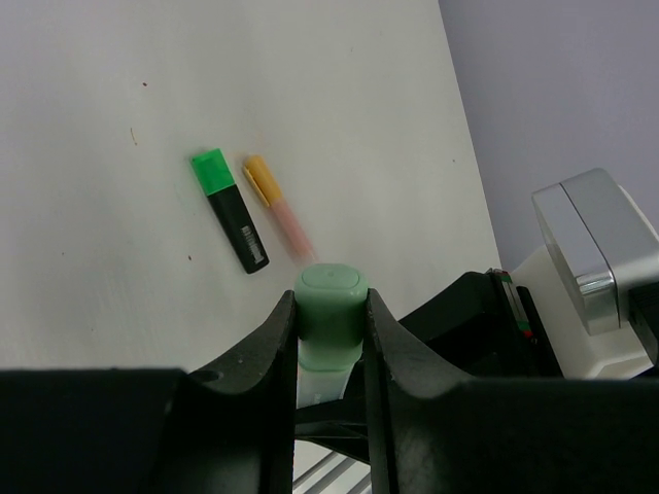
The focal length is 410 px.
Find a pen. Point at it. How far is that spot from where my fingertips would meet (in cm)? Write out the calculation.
Where the fingertips would meet: at (330, 299), depth ≈ 14.9 cm
Pen: at (213, 175), depth ≈ 32.1 cm
Forward = object depth − fingertip depth = 32.1 − 14.9 = 17.2 cm
Right of the fingertips ≈ -9.5 cm
Down from the fingertips ≈ -7.7 cm
Straight-line distance = √(forward² + right² + down²) = √(17.2² + (-9.5)² + (-7.7)²) = 21.1 cm
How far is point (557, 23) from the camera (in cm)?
64.7
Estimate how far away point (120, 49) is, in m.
0.30
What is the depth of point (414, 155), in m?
0.56
